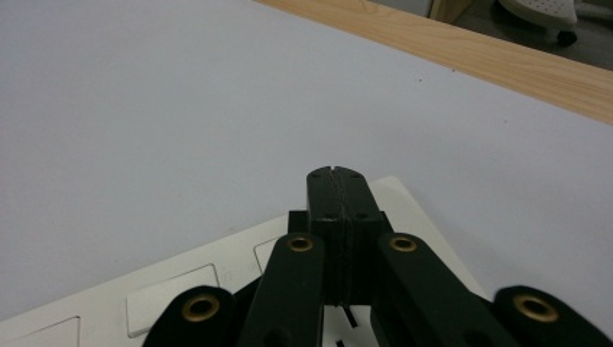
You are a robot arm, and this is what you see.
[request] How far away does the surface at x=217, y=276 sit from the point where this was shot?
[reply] 10.4 centimeters
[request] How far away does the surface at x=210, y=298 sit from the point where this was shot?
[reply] 6.1 centimeters
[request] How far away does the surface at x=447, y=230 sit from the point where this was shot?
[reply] 13.8 centimeters
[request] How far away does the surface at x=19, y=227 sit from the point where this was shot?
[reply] 14.8 centimeters
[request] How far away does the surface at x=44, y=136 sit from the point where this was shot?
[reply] 18.6 centimeters
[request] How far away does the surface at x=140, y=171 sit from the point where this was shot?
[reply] 16.6 centimeters
